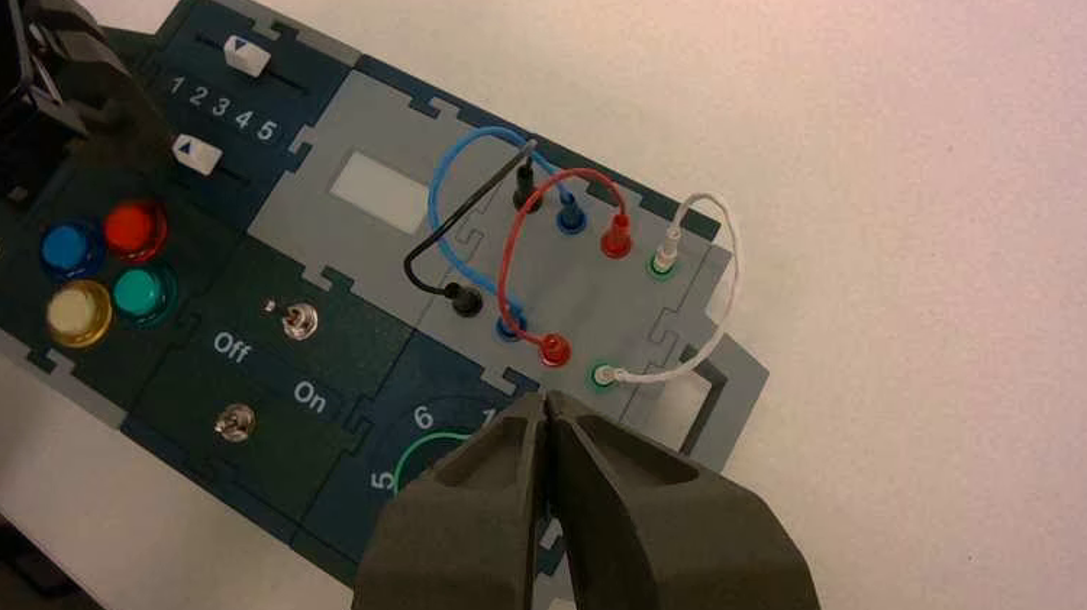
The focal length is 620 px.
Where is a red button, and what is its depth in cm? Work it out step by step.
Position in the image: (136, 228)
Edge pixels: (105, 232), (167, 232)
Apparent span = 167 − 105 = 62 px
Physical span ≈ 2.8 cm
Distance = focal length × physical span / apparent span = 620 × 2.8 / 62 = 28.0 cm
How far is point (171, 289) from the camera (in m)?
0.29
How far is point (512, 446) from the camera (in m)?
0.11
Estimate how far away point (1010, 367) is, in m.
0.33
